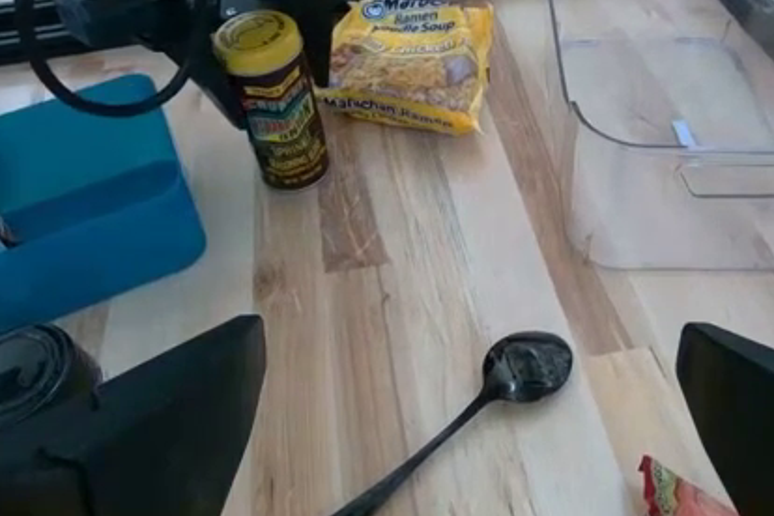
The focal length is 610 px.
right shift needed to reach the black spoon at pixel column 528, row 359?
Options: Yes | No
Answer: Yes
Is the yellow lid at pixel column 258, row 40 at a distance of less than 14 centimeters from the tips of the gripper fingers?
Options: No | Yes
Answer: No
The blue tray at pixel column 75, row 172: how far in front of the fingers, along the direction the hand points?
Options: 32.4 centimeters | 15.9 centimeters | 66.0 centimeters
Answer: 32.4 centimeters
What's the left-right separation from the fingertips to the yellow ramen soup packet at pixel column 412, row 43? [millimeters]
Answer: 17 millimeters left
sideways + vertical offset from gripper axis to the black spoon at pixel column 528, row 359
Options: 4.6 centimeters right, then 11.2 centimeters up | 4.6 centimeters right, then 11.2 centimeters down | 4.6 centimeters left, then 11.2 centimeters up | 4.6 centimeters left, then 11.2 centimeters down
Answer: 4.6 centimeters right, then 11.2 centimeters down
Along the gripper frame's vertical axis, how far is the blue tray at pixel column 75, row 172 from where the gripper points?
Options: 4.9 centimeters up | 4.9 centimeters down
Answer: 4.9 centimeters down
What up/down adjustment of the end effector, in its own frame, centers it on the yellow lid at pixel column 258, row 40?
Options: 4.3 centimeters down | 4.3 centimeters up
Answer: 4.3 centimeters up
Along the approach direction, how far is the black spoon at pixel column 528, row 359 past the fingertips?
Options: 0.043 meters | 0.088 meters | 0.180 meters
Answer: 0.180 meters
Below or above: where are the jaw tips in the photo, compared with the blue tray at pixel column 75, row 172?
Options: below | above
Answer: below
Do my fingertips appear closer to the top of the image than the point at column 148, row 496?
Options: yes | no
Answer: yes
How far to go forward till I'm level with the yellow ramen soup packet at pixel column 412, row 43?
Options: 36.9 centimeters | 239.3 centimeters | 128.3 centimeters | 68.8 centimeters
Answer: 36.9 centimeters
